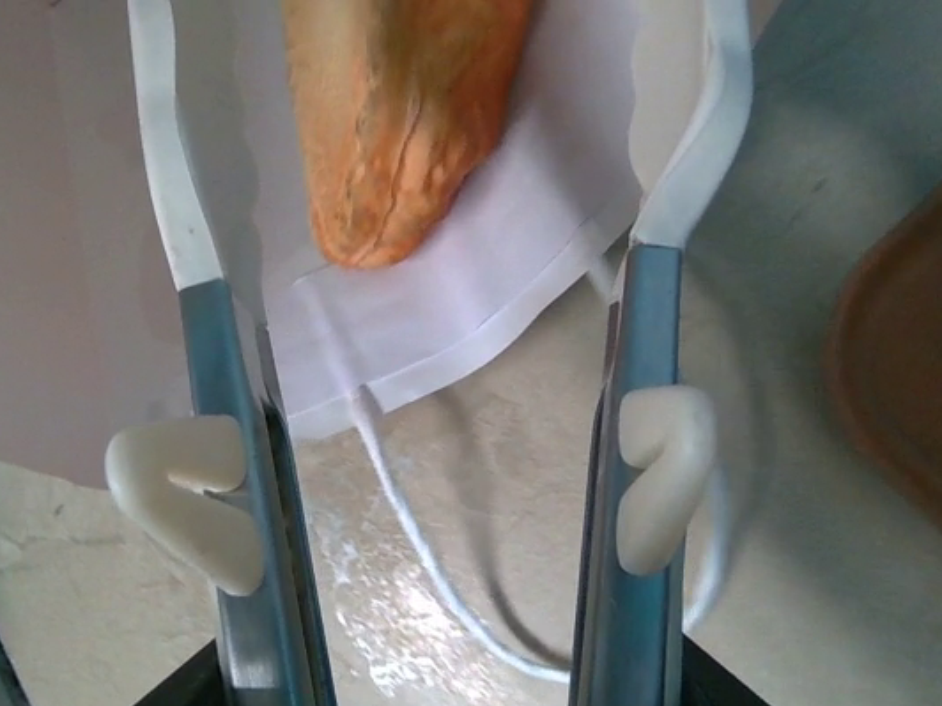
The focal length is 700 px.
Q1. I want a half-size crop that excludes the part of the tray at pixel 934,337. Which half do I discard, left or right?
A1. Right.

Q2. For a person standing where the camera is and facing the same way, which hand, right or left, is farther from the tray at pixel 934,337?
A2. Left.

